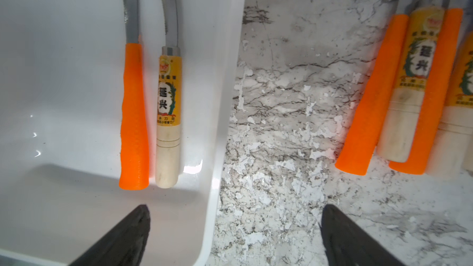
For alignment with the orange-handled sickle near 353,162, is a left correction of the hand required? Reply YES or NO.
NO.
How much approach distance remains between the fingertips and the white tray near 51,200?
The axial distance from the jaws to the white tray is 63 mm.
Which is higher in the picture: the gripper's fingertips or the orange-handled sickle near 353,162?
In the picture, the orange-handled sickle near 353,162 appears higher than the gripper's fingertips.
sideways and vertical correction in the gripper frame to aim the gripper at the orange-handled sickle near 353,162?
To line the gripper up with the orange-handled sickle near 353,162 in its own frame, it should move 120 mm to the right and 31 mm down.
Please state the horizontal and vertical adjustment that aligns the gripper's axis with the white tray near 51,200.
The alignment correction needed for the white tray near 51,200 in gripper coordinates is 185 mm to the left and 68 mm down.
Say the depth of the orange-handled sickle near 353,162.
In camera coordinates, the orange-handled sickle near 353,162 has a depth of 177 mm.
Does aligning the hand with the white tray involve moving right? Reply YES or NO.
NO.
